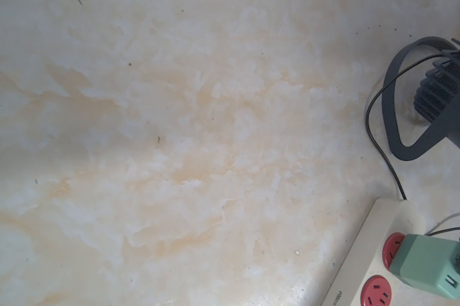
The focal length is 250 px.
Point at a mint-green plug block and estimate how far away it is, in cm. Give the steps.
Pixel: (423, 260)
Edges: (422, 290), (438, 238)
Size in pixels = √((438 − 422)² + (290 − 238)²) = 54 px
Real size ≈ 4.3 cm
Depth = focal length × real size ÷ size in pixels = 250 × 4.3 ÷ 54 = 19.9 cm
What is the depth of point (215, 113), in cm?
20.8
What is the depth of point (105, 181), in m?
0.18
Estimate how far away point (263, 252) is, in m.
0.22
